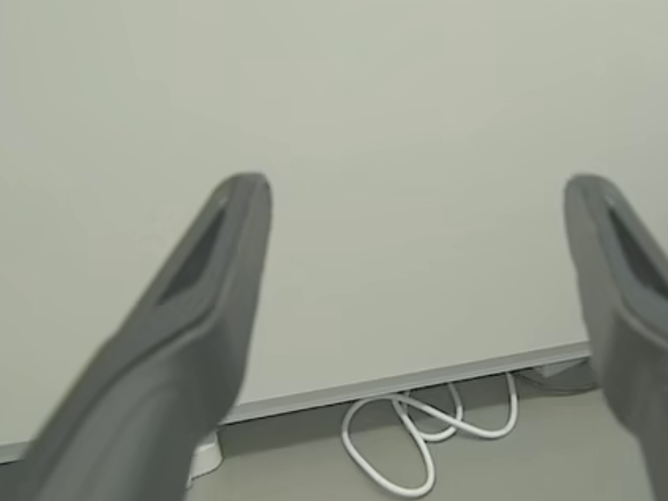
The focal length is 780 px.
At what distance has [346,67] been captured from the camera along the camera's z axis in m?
0.674

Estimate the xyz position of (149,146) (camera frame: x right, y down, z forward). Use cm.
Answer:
(-15.8, -9.3, 69.5)

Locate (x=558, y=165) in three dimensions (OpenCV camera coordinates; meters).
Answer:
(0.222, -0.083, 0.734)

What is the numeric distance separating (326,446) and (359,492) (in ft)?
0.255

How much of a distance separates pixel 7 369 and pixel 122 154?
0.246 m

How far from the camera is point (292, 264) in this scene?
75.9cm

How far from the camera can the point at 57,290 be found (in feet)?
2.478

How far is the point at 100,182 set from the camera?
0.708m

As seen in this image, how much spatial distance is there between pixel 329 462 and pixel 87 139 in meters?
0.415

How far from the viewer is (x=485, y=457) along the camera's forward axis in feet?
2.718

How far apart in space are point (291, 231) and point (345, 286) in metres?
0.082

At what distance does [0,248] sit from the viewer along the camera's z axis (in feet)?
2.402

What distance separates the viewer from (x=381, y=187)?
73.1 cm

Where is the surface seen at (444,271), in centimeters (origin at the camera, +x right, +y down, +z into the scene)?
(11.4, 2.0, 78.0)

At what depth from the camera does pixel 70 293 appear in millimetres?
758

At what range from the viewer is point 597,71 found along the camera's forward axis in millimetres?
691

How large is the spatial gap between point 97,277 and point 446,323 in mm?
341

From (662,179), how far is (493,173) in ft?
0.597

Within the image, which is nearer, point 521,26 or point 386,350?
point 521,26

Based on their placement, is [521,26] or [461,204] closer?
[521,26]
